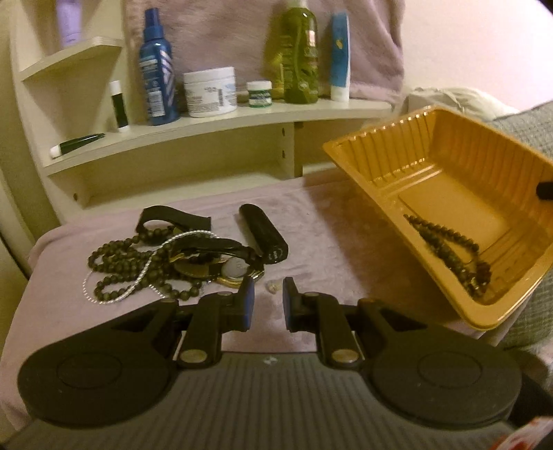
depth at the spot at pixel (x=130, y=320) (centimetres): 7
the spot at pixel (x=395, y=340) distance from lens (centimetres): 6
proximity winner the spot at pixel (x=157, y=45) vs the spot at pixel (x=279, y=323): spot at pixel (x=279, y=323)
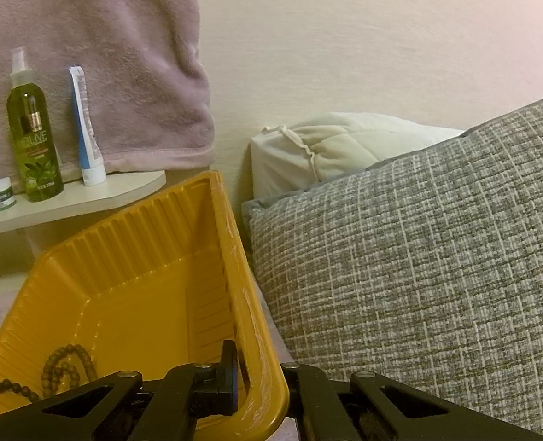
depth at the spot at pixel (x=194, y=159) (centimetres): 38
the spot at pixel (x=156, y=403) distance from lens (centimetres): 7
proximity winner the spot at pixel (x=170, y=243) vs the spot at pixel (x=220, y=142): spot at pixel (x=170, y=243)
